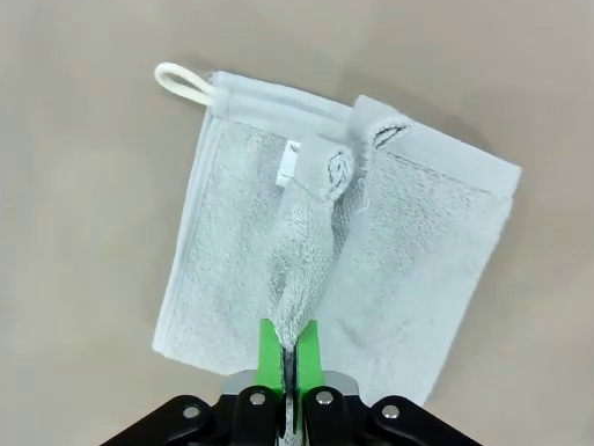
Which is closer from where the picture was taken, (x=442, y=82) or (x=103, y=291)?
(x=442, y=82)

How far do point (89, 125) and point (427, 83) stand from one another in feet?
0.64

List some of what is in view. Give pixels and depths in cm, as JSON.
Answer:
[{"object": "cloth", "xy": [307, 277], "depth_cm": 13.5}]

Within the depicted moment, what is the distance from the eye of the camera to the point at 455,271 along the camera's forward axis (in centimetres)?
24.3

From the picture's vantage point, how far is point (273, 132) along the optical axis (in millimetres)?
222

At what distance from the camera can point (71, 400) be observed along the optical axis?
0.902 feet

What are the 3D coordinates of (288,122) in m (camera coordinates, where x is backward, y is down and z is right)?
(-0.220, -0.054, -0.004)

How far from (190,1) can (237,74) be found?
0.168 ft

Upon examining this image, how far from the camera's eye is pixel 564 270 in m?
0.24

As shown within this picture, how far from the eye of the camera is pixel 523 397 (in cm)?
27.2

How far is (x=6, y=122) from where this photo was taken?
22.0 centimetres

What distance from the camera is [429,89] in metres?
0.22

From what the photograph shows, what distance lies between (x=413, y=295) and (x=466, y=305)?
0.123 feet

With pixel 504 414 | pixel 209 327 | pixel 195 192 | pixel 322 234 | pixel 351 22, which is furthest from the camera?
pixel 504 414

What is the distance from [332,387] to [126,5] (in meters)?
0.22

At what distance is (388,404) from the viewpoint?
0.315 ft

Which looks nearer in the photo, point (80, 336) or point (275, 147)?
point (275, 147)

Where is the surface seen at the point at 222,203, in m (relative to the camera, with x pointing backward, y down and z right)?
(-0.233, -0.011, -0.042)
